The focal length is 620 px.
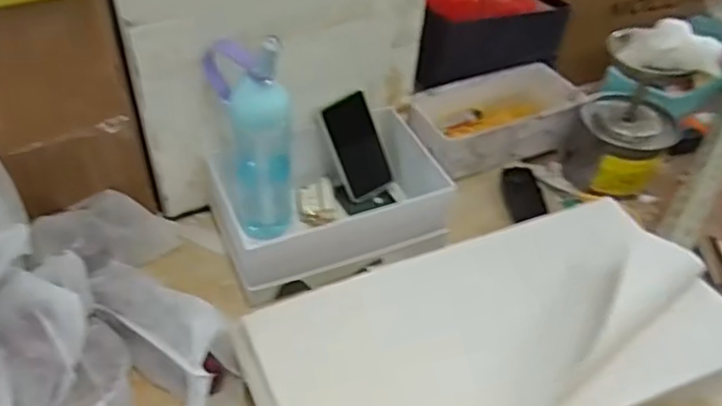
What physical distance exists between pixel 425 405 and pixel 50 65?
59.3 centimetres

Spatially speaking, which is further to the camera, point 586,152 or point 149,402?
point 586,152

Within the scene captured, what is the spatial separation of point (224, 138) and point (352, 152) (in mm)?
201

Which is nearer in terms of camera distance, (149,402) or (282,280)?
(149,402)

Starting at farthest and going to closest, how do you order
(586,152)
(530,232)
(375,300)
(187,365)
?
1. (586,152)
2. (530,232)
3. (375,300)
4. (187,365)

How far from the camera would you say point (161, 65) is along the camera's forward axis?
0.742m

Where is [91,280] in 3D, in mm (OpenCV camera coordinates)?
(-354, 100, 768)

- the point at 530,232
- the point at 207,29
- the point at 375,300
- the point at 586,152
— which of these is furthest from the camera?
the point at 586,152

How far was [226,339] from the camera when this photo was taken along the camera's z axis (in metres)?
0.724

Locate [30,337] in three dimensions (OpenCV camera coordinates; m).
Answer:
(-0.380, 0.154, 0.657)

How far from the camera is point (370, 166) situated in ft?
3.150

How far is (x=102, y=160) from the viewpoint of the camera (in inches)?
32.39

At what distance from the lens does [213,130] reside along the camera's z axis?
0.831m

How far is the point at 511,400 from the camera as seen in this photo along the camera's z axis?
0.688 metres

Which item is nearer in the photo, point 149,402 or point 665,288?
point 149,402

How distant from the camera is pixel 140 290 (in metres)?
0.751

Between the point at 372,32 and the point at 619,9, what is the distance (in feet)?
2.023

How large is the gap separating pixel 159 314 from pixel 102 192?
0.235 metres

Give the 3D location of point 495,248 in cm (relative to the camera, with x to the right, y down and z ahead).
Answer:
(18.9, 6.8, 92.2)

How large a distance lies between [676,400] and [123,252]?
741mm

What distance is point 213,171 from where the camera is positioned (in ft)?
2.843

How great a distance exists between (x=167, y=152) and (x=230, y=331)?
11.09 inches

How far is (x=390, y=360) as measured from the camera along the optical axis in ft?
2.312
